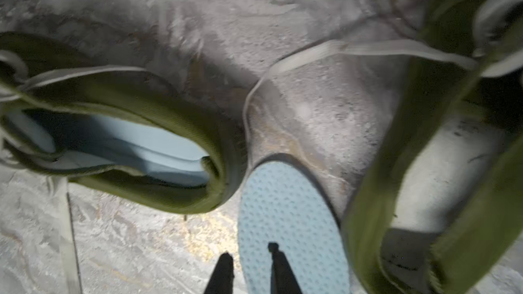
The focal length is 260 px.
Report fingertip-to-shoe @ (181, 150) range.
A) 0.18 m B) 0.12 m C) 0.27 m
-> B
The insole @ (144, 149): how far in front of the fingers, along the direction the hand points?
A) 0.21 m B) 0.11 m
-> B
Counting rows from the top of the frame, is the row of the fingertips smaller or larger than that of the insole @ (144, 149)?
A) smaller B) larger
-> B
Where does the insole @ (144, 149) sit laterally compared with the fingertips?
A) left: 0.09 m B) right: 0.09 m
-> A
